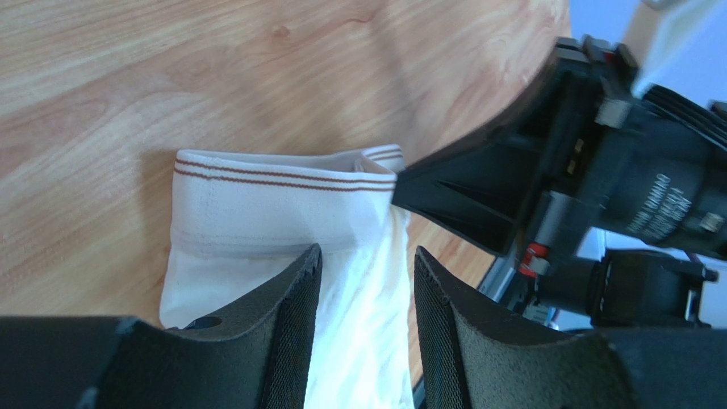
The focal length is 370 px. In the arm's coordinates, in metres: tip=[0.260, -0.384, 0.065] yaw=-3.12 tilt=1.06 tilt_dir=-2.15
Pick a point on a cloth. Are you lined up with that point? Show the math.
Cloth: pixel (261, 205)
Spot straight below the gripper: (312, 243)
Offset right in the image ≈ -0.025 m
Offset up in the image ≈ 0.019 m
Image right, in the arm's axes = (cos(yaw), sin(yaw)) = (cos(-3.12), sin(-3.12)) = (-1.000, -0.022)
Image up, in the arm's axes = (-sin(yaw), cos(yaw)) = (0.022, -1.000)
Move = offset right × image right + offset up × image up = -0.025 × (-1.000, -0.022) + 0.019 × (0.022, -1.000) = (0.025, -0.018) m
Target = tip + move = (0.260, -0.384) + (0.025, -0.018) = (0.285, -0.402) m
Length of the move = √(0.025² + (-0.018)²) = 0.031 m
Lined up (within 0.02 m)? 0.031 ≥ 0.02, so no
